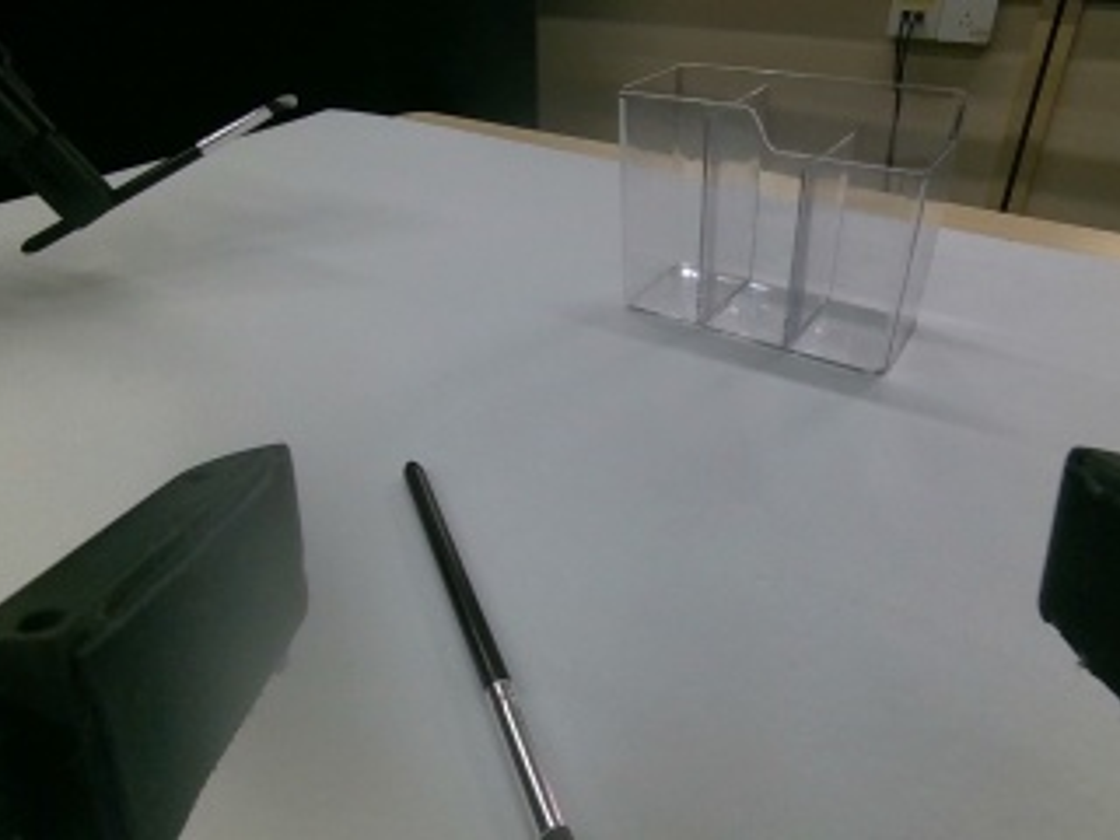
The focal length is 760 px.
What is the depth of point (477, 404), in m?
0.307
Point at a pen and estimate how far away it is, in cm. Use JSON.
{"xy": [505, 705], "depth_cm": 19.3}
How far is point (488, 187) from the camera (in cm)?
51.3
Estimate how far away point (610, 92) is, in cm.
172.7
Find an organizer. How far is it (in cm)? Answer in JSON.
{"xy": [785, 166], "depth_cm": 28.8}
